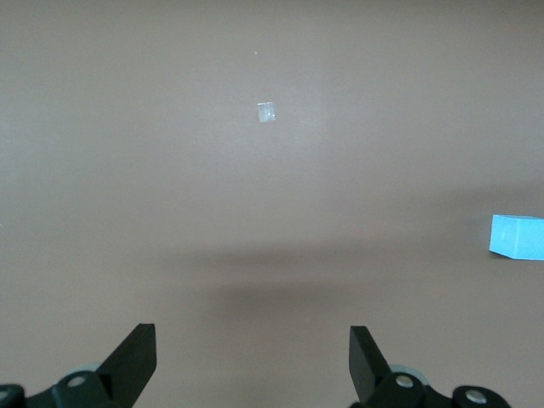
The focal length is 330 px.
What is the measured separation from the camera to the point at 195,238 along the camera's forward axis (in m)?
0.55

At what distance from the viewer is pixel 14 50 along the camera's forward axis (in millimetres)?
521

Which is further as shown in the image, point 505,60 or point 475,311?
point 475,311

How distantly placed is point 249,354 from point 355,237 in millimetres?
272

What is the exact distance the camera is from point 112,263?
0.55 meters

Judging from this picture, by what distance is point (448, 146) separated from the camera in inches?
20.98

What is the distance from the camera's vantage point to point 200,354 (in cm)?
57.0

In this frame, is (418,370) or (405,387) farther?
(418,370)

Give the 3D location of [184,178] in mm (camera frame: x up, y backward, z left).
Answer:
(49, -540, 147)

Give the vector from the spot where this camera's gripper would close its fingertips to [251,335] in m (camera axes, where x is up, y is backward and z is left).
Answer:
(-0.158, -0.402, 0.030)

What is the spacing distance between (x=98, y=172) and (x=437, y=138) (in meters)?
0.56

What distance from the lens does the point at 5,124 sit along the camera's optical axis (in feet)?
1.75

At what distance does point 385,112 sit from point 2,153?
24.73 inches

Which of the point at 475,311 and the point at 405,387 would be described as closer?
the point at 405,387

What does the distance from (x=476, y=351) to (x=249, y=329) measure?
0.40 meters

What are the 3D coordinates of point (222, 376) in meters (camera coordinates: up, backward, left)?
(-0.297, -0.574, 0.092)

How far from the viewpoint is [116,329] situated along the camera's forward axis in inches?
22.26

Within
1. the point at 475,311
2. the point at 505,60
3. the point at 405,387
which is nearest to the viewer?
the point at 405,387

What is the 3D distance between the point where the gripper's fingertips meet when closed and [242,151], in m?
0.40

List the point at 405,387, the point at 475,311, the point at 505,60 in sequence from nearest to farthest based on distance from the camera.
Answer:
the point at 405,387 → the point at 505,60 → the point at 475,311

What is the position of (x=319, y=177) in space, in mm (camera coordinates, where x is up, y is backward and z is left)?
(50, -539, -73)

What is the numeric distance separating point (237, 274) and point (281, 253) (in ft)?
0.27

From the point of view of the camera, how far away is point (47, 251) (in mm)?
553

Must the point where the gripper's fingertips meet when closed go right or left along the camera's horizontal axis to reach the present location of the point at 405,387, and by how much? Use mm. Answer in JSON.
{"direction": "right", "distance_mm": 51}

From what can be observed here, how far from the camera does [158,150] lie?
53.6cm

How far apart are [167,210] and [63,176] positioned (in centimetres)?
18.1

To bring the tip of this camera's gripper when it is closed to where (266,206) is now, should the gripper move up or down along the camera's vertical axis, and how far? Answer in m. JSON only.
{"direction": "up", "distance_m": 0.065}
